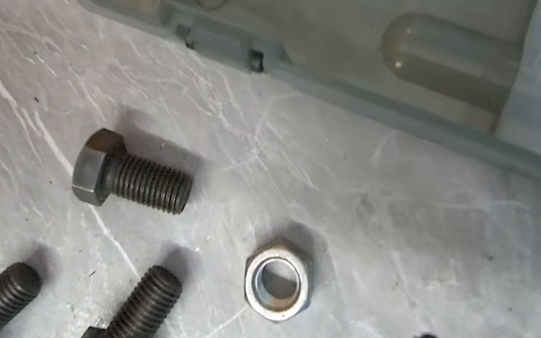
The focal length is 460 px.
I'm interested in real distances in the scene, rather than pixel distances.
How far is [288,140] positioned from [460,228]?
7.0 centimetres

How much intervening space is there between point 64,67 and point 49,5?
28 mm

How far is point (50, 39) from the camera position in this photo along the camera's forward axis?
0.196 m

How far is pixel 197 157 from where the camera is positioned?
187 mm

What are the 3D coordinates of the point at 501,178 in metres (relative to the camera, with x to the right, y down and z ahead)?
(0.084, 0.002, 0.168)

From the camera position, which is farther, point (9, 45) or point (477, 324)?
point (9, 45)

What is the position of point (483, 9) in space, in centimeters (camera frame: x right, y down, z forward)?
(8.0, -5.7, 16.5)

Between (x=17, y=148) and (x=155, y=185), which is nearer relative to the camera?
(x=155, y=185)

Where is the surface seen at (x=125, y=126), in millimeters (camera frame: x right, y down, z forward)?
(-60, -18, 191)

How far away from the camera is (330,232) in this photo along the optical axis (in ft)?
0.586

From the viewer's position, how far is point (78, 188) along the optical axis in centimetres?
16.9

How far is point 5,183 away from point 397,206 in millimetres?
162

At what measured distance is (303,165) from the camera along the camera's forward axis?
7.07 inches

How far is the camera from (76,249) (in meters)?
0.196

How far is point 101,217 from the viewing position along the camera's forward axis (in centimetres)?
19.4

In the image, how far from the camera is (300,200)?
0.180 metres

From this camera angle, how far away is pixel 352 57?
17.3cm

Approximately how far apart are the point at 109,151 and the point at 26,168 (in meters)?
0.053

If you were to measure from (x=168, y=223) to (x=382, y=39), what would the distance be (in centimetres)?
10.8

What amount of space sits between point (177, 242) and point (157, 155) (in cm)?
3.3

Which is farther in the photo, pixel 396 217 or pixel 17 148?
pixel 17 148
